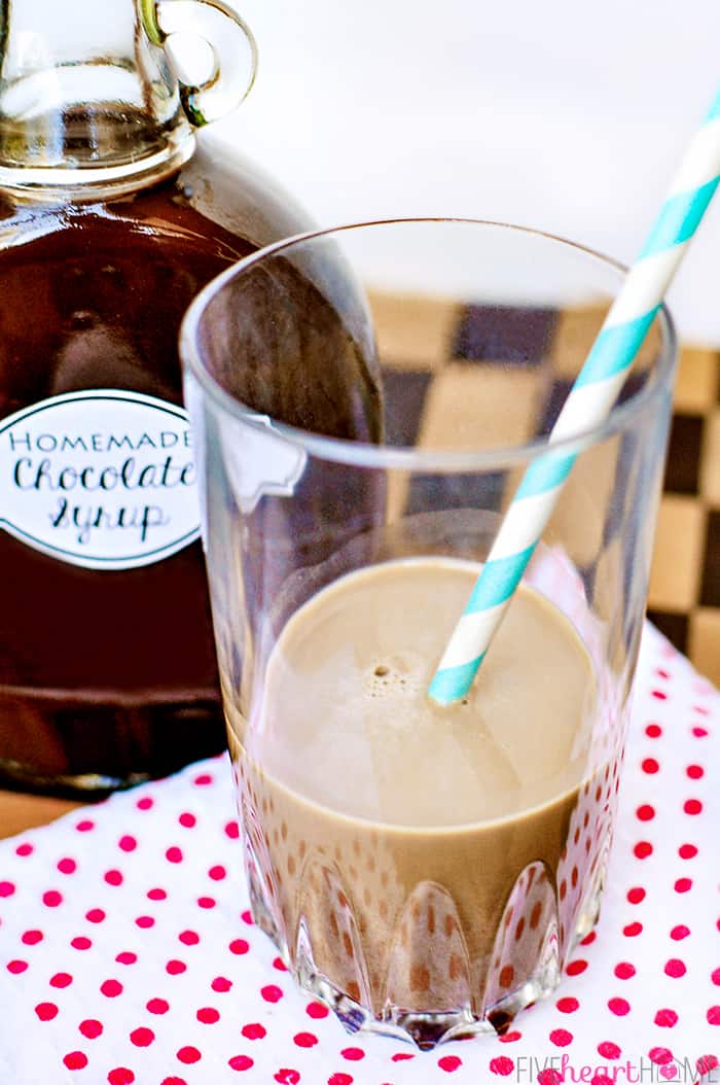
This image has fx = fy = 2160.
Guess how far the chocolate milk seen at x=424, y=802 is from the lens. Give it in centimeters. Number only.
36.8

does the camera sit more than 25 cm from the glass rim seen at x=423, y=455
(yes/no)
Yes

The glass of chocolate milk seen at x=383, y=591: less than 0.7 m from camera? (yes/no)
Yes

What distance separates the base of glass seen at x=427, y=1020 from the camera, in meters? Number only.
0.395

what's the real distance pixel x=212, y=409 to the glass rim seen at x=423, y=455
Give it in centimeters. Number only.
3.9

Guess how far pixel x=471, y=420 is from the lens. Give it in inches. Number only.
16.3

